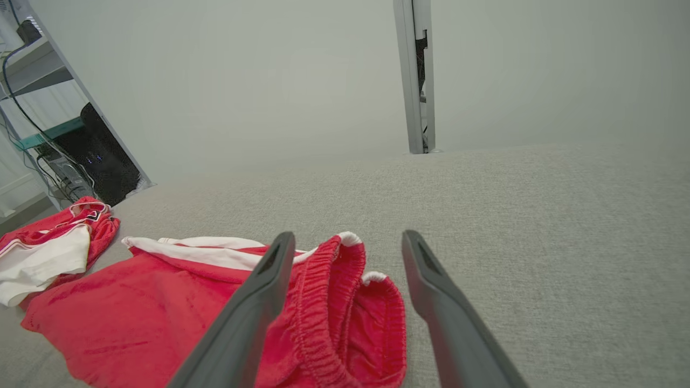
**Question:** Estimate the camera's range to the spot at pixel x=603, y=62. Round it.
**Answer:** About 48 centimetres.

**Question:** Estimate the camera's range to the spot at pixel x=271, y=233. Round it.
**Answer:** About 29 centimetres.

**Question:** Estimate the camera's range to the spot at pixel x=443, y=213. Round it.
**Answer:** About 26 centimetres.

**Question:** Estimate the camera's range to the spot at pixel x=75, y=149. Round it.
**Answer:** About 130 centimetres.

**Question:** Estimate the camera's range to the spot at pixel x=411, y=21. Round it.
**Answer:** About 53 centimetres.

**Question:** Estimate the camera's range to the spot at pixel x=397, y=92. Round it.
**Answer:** About 61 centimetres.

